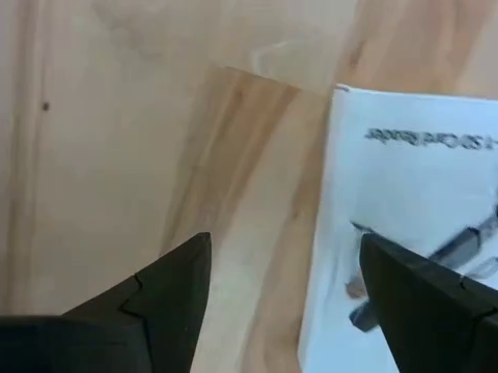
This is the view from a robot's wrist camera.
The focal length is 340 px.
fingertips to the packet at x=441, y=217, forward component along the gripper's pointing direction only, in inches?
about 0.6 inches
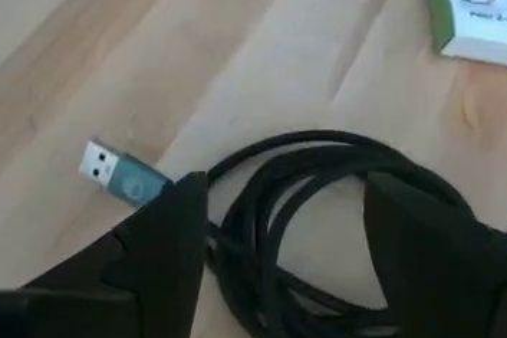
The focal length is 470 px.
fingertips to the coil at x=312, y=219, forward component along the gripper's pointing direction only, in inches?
about 2.1 inches
